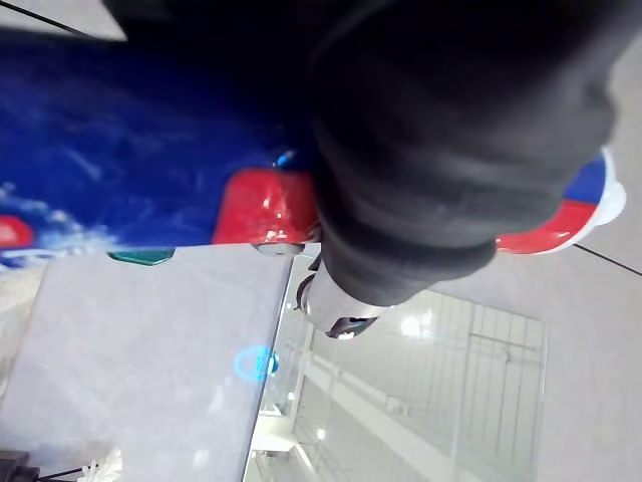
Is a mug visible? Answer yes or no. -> no
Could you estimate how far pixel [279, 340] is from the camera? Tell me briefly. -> The estimated depth of pixel [279, 340] from the camera is 43.7 centimeters.
